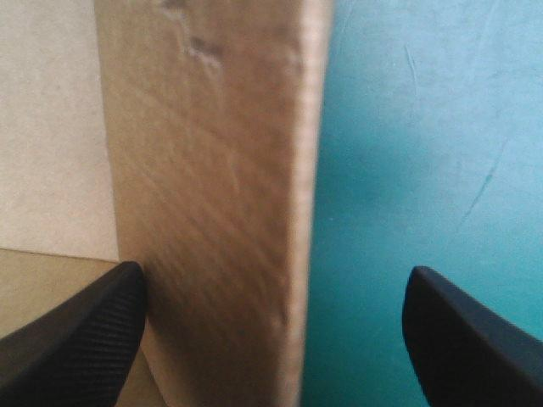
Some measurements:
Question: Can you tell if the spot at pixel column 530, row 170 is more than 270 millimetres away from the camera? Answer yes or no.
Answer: no

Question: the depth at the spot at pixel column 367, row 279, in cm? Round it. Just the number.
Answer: 18

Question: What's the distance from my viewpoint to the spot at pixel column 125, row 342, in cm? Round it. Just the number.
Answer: 11

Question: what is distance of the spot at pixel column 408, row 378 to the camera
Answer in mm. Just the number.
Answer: 191

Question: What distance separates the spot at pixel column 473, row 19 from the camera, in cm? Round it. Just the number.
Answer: 15

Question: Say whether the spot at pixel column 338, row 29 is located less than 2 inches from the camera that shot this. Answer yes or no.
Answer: no

